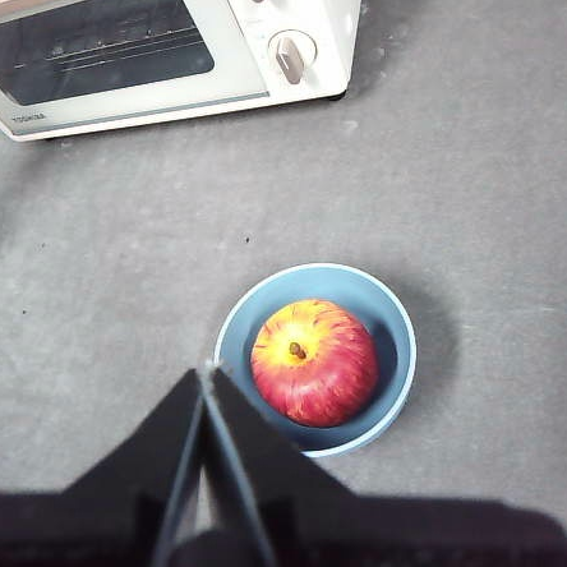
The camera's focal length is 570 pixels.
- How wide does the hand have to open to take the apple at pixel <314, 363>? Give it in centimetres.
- 7.3 centimetres
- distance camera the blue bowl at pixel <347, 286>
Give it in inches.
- 14.5 inches
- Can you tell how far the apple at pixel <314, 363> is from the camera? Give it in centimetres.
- 32.6 centimetres
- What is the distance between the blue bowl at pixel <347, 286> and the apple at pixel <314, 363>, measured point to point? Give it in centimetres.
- 6.7 centimetres
